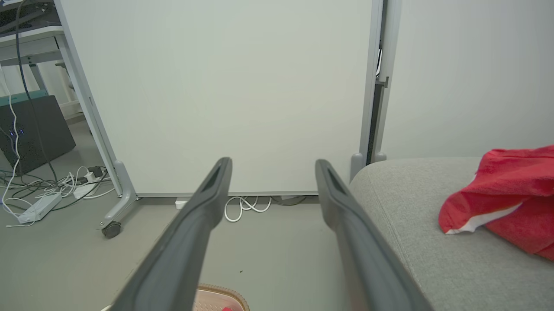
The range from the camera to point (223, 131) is 77 cm.
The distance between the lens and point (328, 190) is 8 cm.
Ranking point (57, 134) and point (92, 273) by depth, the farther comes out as point (57, 134).
